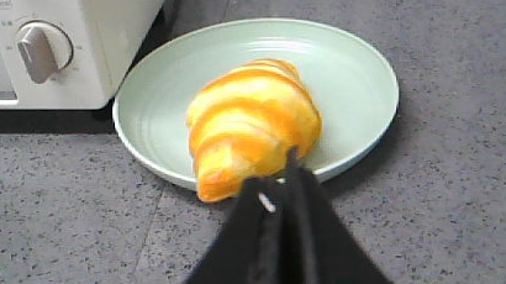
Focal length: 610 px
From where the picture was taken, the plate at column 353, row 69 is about 46 centimetres away.
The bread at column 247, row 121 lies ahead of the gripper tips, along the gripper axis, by 21 centimetres.
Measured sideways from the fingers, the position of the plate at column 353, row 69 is 6 centimetres right.
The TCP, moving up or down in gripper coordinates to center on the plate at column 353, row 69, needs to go 10 centimetres down.
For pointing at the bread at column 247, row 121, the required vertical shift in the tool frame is down.
